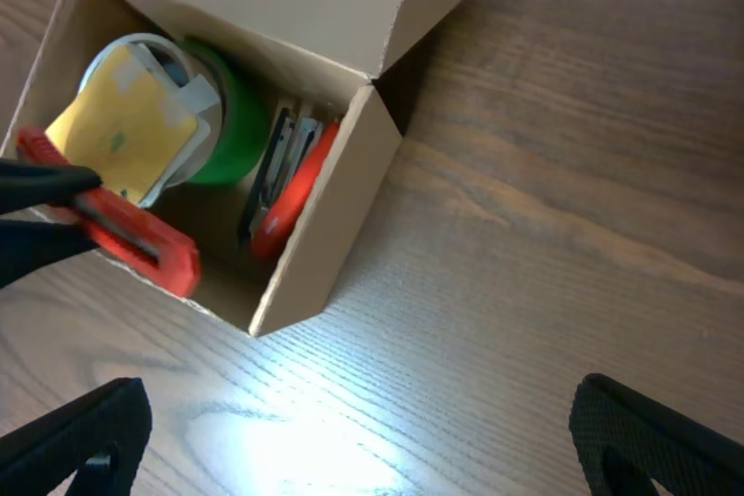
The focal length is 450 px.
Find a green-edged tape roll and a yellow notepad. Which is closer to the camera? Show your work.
Green-edged tape roll: at (240, 149), depth ≈ 29.0 cm
Yellow notepad: at (120, 132), depth ≈ 23.3 cm
Depths: 23.3 < 29.0
Closer: yellow notepad
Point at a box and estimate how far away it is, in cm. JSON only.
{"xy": [320, 46], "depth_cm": 20.6}
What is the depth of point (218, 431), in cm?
32.7
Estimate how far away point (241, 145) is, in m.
0.289
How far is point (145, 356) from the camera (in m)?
0.343
